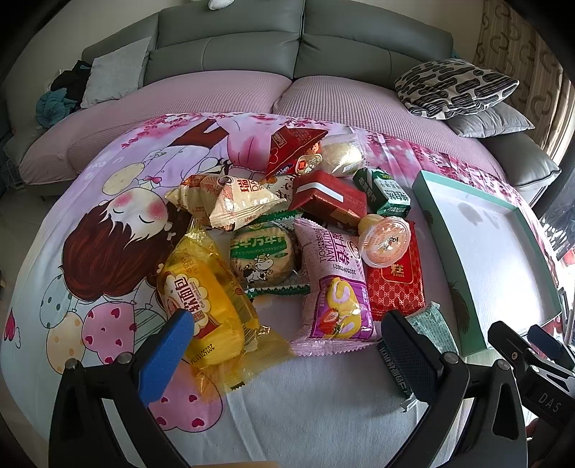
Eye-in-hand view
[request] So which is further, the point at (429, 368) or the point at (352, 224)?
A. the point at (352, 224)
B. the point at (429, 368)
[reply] A
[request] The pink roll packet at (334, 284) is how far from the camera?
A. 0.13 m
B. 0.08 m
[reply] A
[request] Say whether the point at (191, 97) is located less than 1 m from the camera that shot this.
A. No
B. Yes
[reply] B
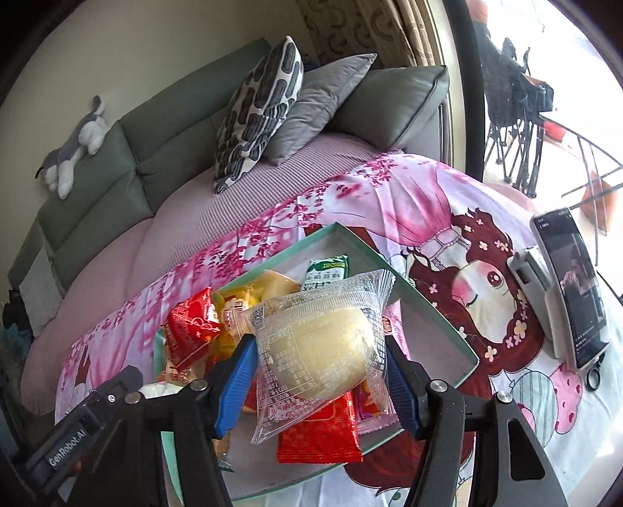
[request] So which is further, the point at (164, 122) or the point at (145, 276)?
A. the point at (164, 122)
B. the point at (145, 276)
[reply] A
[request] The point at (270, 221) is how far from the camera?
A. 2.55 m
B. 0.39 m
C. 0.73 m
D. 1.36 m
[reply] B
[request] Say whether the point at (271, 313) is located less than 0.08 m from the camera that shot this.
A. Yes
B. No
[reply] B
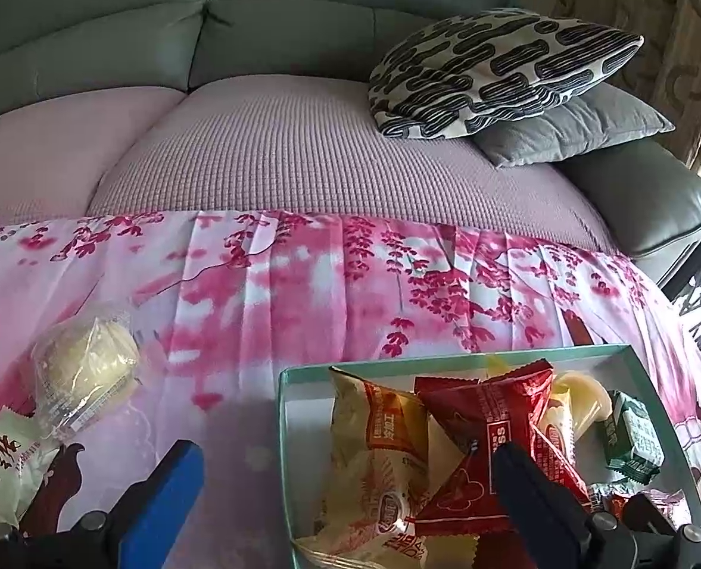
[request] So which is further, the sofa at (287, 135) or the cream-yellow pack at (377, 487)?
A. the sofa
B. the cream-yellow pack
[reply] A
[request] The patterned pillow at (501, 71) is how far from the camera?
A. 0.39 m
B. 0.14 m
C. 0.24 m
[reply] A
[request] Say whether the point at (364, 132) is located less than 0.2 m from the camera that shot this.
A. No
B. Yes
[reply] A
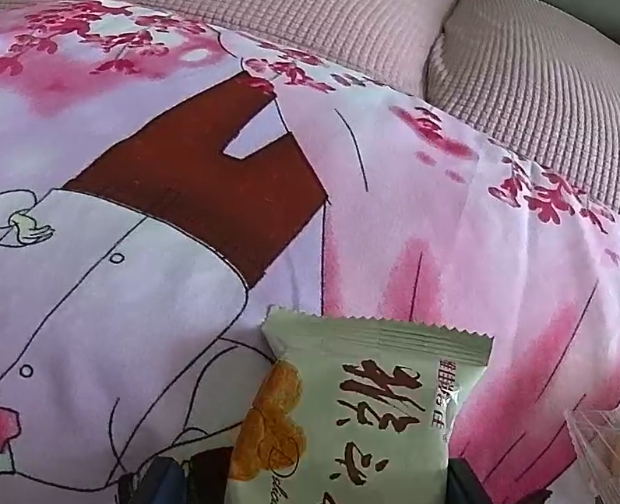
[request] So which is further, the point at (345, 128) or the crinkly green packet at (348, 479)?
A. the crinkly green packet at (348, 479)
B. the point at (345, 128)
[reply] B
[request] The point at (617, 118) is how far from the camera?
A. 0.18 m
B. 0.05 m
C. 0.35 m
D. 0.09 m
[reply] C
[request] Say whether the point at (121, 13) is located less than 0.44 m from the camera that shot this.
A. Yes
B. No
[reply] A
